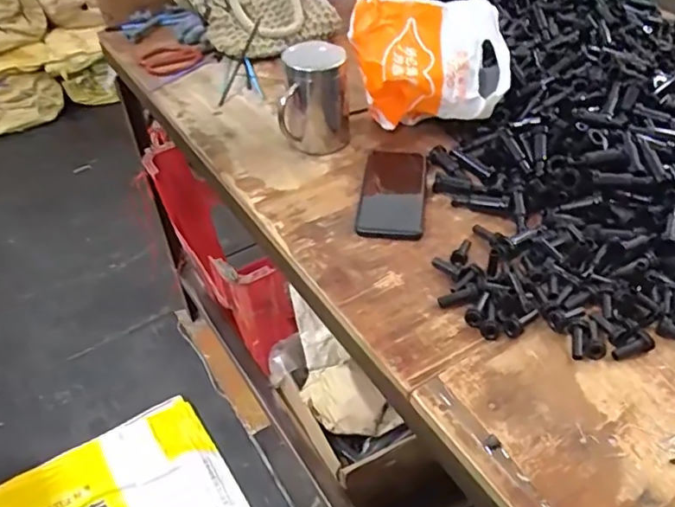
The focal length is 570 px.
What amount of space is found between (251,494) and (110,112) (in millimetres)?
1657

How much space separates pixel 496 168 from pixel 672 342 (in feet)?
0.93

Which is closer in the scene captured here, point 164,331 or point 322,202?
point 322,202

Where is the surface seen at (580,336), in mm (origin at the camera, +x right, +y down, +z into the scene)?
(220, 75, 502)

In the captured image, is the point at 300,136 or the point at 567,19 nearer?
the point at 300,136

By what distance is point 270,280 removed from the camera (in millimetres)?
970

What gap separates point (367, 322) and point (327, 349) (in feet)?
1.21

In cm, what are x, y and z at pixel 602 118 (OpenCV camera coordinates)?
(32.6, -16.5, 67.6)

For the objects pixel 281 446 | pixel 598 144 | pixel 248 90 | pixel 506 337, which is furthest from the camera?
pixel 281 446

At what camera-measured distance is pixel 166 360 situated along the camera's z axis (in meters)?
1.48

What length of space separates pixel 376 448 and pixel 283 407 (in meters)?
0.20

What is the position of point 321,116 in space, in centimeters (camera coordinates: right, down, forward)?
(-1.9, -17.5, 73.1)

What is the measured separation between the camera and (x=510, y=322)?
1.689 feet

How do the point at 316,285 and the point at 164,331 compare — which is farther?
the point at 164,331

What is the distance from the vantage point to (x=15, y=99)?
1.99 metres

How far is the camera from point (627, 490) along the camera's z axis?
40.8 cm

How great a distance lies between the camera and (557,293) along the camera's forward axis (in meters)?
0.54

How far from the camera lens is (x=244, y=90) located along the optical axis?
2.800 feet

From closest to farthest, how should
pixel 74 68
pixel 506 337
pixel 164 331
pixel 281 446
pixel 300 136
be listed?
pixel 506 337 → pixel 300 136 → pixel 281 446 → pixel 164 331 → pixel 74 68

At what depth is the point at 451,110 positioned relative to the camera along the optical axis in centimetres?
70.5

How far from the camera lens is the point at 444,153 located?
704 millimetres

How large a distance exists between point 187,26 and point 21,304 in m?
0.93

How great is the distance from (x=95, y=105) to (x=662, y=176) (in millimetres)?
2088
